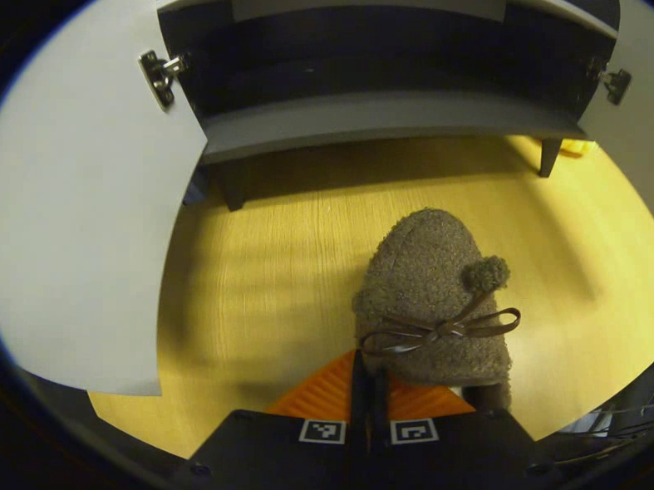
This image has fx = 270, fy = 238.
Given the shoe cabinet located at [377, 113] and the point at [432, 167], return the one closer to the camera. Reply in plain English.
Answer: When the shoe cabinet located at [377, 113] and the point at [432, 167] are compared by distance to the camera, the closer is the shoe cabinet located at [377, 113].
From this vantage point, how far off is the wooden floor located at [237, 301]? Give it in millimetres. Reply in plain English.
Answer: Looking through the camera, the wooden floor located at [237, 301] is about 276 mm away.
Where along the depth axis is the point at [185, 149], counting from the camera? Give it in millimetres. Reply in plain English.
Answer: The point at [185, 149] sits 195 mm from the camera.
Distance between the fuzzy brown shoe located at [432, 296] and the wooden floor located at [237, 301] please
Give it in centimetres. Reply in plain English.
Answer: The direct distance between the fuzzy brown shoe located at [432, 296] and the wooden floor located at [237, 301] works out to 21.7 cm.
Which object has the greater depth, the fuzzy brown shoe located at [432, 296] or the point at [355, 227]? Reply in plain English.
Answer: Comparing the point at [355, 227] and the fuzzy brown shoe located at [432, 296], the more distant object is the point at [355, 227].
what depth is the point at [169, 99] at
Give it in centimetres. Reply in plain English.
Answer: Measured from the camera, the point at [169, 99] is 15.2 cm away.
